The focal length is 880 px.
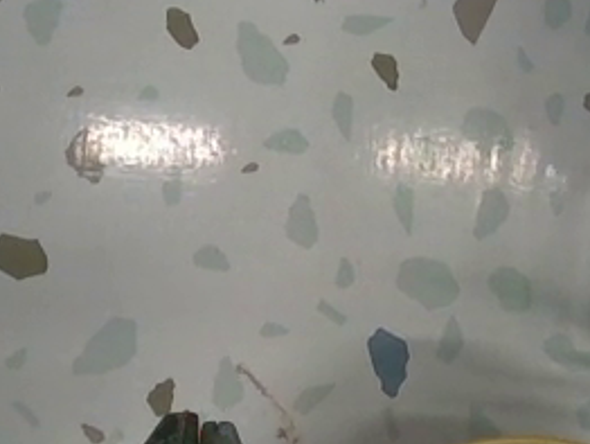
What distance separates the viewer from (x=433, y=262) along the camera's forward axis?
0.282m

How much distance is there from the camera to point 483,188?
11.13 inches

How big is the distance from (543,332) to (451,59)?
0.299 feet

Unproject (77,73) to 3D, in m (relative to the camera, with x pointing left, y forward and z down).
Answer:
(0.069, 0.280, -0.047)

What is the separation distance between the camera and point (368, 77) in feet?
0.926

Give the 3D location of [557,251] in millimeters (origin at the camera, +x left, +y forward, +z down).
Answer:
(-83, 283, 10)

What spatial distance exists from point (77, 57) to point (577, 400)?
0.194 m

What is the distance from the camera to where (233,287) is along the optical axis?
11.06 inches

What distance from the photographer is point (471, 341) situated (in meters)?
0.282

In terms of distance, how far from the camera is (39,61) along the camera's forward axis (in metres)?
0.280

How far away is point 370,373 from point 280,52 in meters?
0.106

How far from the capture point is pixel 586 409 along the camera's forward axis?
0.928ft

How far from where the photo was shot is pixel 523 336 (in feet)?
0.927

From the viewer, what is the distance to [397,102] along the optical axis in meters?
0.282

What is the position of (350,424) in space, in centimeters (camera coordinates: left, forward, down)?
(-1.8, 28.1, 6.6)
